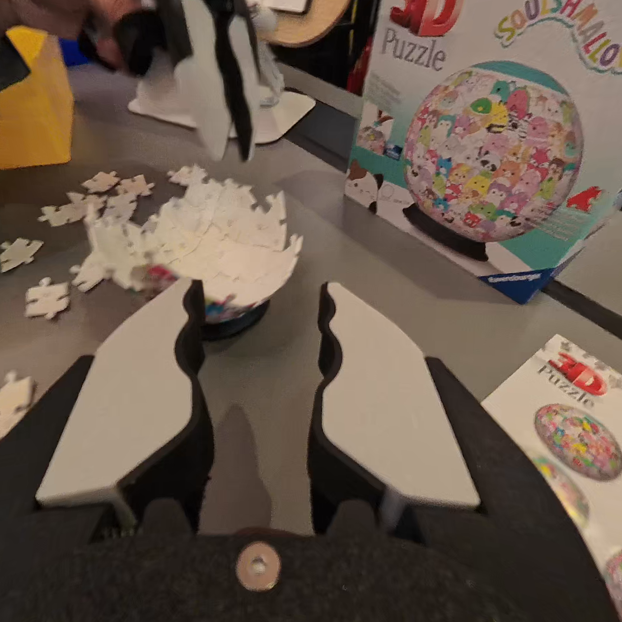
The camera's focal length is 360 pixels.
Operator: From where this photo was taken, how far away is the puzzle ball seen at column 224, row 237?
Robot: About 263 millimetres
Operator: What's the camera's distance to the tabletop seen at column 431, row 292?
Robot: About 303 millimetres
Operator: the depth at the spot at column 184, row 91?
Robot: About 211 millimetres
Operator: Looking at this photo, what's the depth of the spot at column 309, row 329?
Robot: About 262 millimetres
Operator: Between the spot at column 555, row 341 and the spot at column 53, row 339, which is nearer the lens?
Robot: The spot at column 53, row 339
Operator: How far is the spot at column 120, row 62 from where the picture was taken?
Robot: About 246 millimetres
